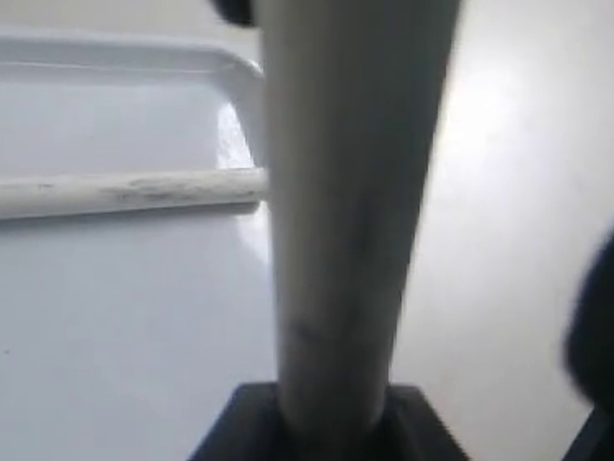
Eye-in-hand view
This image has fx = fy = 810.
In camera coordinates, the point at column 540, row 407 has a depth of 408 mm.
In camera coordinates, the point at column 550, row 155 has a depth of 503 mm.
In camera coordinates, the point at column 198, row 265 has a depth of 329 mm.
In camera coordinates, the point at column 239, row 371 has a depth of 319 mm.
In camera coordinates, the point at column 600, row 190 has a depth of 517 mm.
